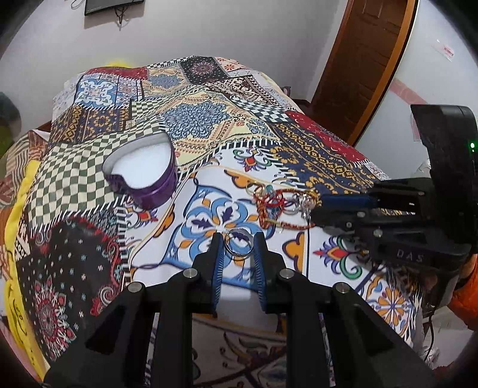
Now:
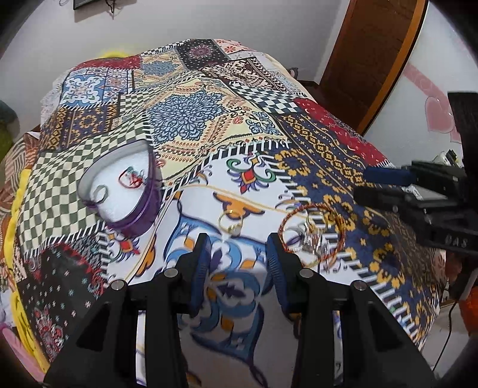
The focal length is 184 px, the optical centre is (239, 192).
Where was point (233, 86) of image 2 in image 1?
[233, 99]
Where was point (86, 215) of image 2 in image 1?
[105, 194]
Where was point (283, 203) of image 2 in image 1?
[277, 180]
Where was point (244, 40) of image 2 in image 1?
[240, 59]
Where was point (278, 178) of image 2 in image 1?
[273, 163]
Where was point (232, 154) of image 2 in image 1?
[237, 146]
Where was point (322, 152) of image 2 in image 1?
[308, 151]
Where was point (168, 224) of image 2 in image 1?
[185, 194]
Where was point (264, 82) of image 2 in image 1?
[260, 98]
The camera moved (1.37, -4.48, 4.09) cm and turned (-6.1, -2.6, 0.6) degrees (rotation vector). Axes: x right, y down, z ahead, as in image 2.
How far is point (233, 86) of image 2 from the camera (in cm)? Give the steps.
Same point in image 1: (233, 99)
Lens distortion: too large to triangulate
Depth ≈ 34.0 cm
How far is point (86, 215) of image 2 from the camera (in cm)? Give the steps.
Same point in image 1: (105, 194)
Lens distortion: too large to triangulate
Depth ≈ 16.1 cm
